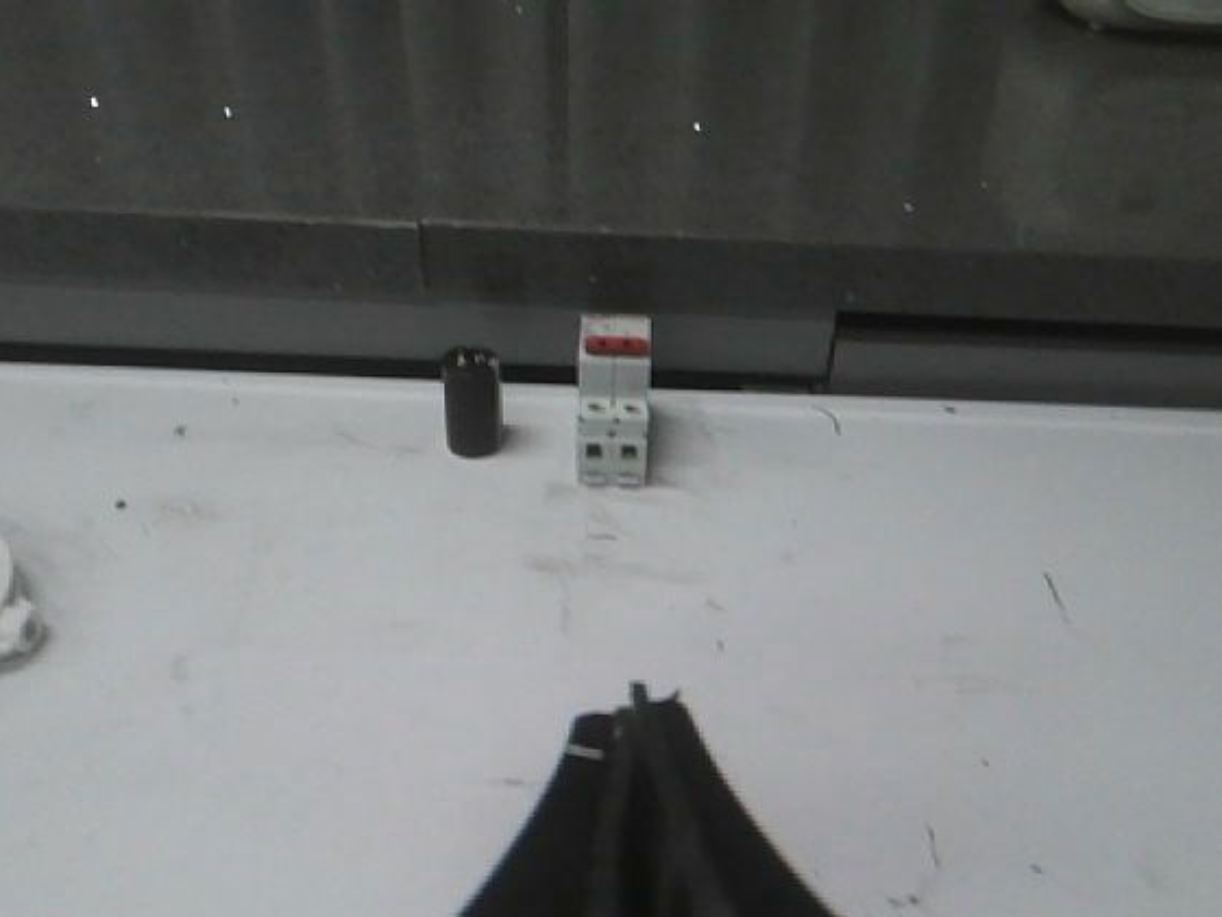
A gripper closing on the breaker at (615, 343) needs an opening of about 0.033 m.
